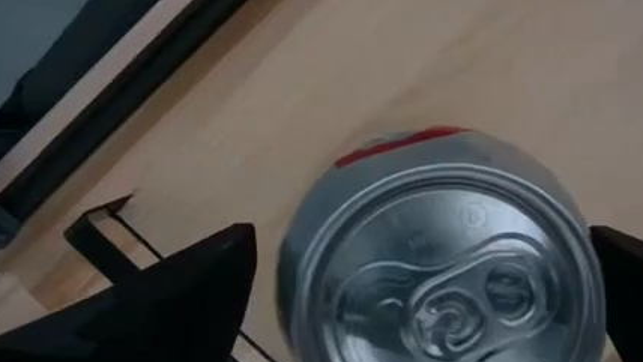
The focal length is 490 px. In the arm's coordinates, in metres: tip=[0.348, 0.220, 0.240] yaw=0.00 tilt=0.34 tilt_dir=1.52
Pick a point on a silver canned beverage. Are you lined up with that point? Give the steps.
Silver canned beverage: pixel (442, 286)
Spot straight below the gripper: (425, 250)
Error right in the image ~ 0.002 m
Error up in the image ~ -0.004 m
Image right, in the arm's axes = (cos(yaw), sin(yaw)) = (cos(0.00), sin(0.00)) = (1.000, 0.000)
Image up, in the arm's axes = (-sin(yaw), cos(yaw)) = (0.000, 1.000)
Move = error right * image right + error up * image up = 0.002 * (1.000, 0.000) + (-0.004) * (0.000, 1.000) = (0.002, -0.004) m
Goal = tip + move = (0.348, 0.220) + (0.002, -0.004) = (0.350, 0.216) m
Distance to move = sqrt(0.002**2 + (-0.004)**2) = 0.004 m
Lined up (within 0.02 m)? 0.004 < 0.02, so yes
